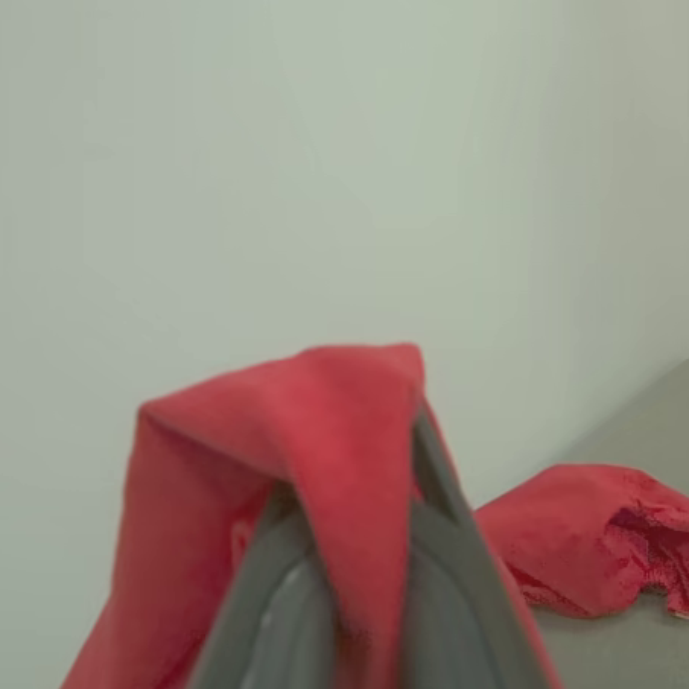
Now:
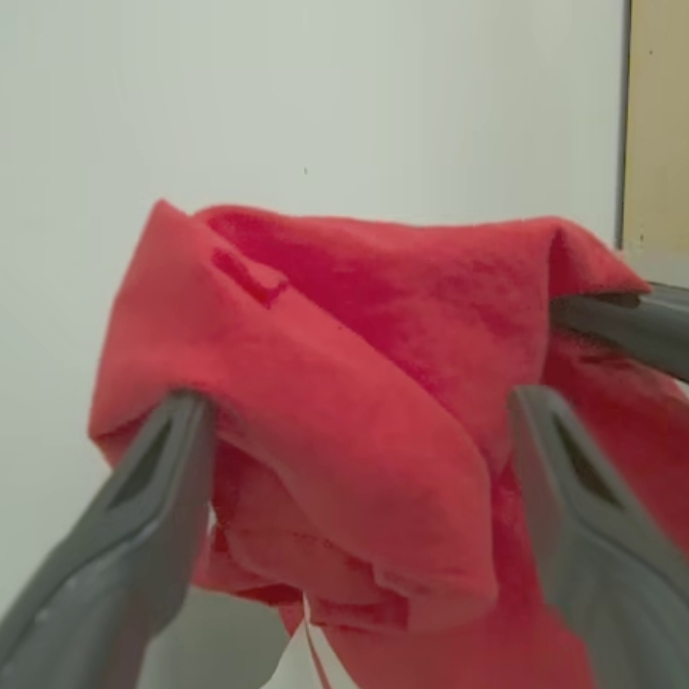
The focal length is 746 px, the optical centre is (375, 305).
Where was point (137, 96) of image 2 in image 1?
[305, 236]
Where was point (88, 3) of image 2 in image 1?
[263, 166]
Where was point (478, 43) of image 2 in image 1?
[603, 140]
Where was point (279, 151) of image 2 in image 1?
[426, 266]
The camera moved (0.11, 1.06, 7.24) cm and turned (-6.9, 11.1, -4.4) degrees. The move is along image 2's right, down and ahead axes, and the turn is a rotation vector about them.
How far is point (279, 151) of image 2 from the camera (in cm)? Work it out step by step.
In image 1: (426, 266)
Lens distortion: small
Corrected for the turn = (426, 266) rotated by (6.9, -11.1, 4.4) degrees = (287, 173)
Shift in y = 173 - 151 = 22 px
Pixels from centre = 173 - 305 = -132 px
Depth = (focal length * move down - pixels from centre * move ahead) / shift = (746 * 1.06 - (-132) * 7.24) / 22 = (790.76 - (-955.68)) / 22 = 1746.44 / 22 = 79.4 cm
